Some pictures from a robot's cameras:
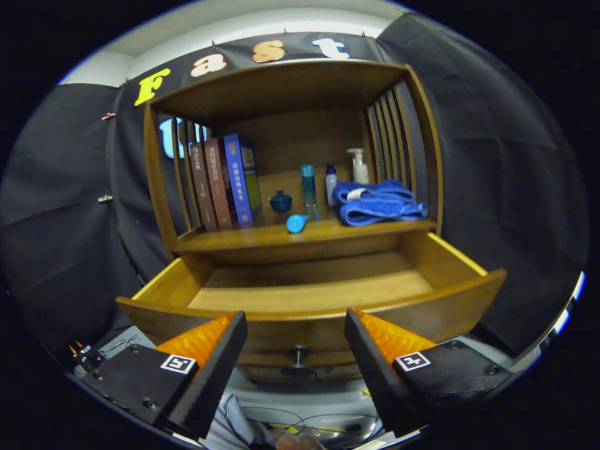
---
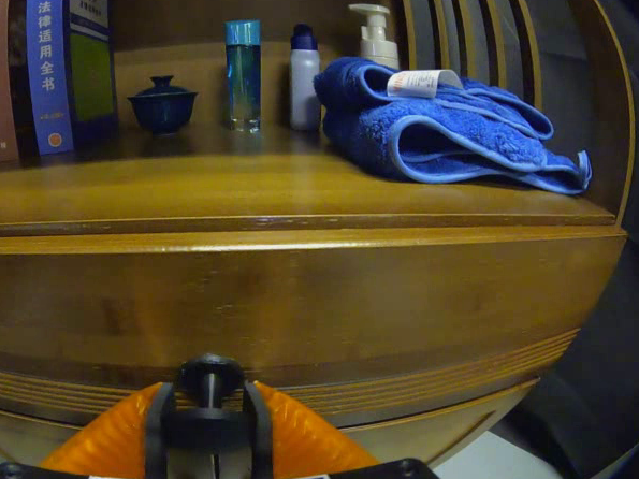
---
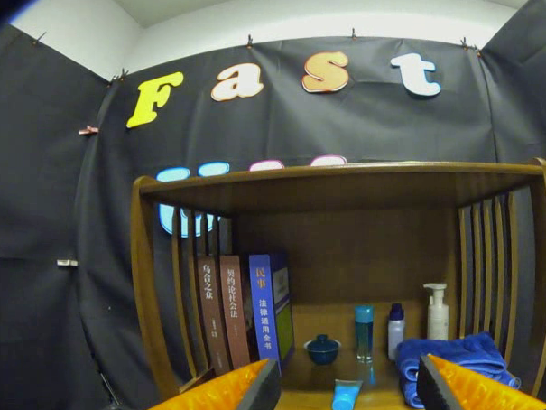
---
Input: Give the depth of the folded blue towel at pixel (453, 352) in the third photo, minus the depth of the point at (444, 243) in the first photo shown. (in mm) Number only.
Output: 61
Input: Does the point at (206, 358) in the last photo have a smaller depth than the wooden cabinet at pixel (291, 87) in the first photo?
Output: no
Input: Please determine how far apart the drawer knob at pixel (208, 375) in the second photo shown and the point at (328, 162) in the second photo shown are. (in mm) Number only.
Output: 145
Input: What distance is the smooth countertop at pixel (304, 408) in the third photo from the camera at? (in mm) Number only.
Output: 350
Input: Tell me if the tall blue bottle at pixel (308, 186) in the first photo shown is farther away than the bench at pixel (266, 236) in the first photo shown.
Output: yes
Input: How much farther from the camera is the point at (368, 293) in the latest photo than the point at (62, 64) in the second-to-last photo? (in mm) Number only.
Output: 426
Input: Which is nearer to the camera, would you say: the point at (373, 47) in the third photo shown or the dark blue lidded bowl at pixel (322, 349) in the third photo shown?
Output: dark blue lidded bowl at pixel (322, 349) in the third photo shown
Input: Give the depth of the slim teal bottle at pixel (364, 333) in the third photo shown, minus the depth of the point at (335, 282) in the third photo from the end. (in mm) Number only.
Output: 120
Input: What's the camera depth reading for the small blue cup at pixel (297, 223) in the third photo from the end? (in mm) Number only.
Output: 389
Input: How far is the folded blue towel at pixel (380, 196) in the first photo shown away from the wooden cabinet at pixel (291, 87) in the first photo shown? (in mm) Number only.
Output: 372
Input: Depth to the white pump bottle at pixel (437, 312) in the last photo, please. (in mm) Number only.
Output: 486
